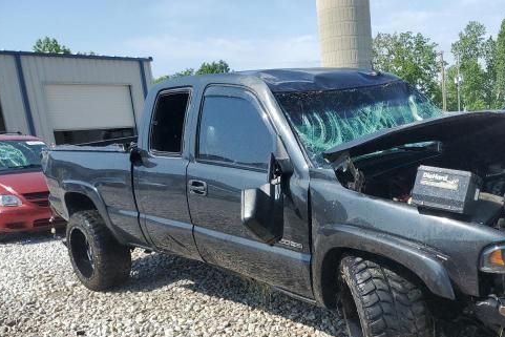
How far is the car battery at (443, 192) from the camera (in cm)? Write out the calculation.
Opposite edges: (413, 183), (478, 195)
Actual size ~ 30.8 cm
Size in pixels = sqrt((478 - 413)**2 + (195 - 183)**2) = 66 px
Focal length ~ 520 px
Depth = focal length * actual size / size in pixels = 520 * 30.8 / 66 = 242.7 cm
